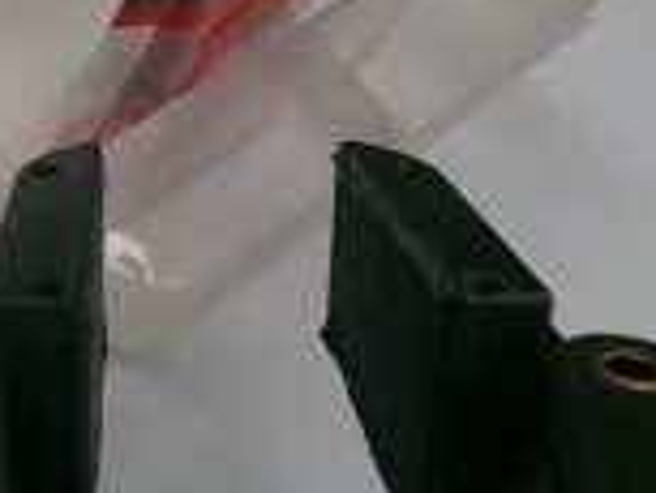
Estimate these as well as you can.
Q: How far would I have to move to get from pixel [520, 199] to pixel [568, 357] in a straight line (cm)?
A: 23.1
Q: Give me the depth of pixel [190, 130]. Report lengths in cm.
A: 21.9
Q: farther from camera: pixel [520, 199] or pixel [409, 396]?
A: pixel [520, 199]
